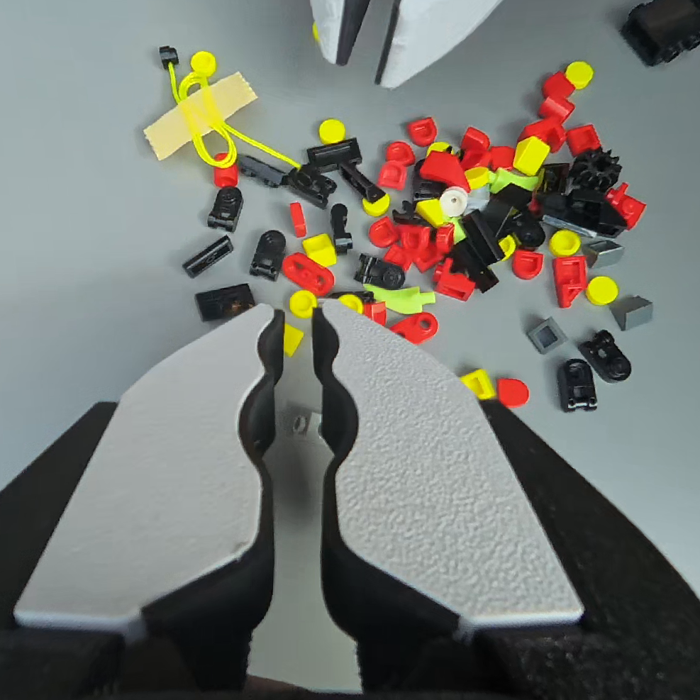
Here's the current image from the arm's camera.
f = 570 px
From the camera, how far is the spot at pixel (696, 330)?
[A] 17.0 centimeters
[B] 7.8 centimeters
[A]
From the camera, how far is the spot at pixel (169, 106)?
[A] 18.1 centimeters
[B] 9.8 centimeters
[A]
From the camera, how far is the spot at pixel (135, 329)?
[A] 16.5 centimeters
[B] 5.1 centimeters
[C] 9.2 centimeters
[A]
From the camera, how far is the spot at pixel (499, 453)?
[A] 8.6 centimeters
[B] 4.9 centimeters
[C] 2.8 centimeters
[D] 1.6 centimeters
[A]
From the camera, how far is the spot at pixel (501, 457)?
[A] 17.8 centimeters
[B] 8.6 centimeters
[B]
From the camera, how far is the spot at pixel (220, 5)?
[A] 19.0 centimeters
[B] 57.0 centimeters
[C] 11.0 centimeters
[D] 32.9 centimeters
[A]
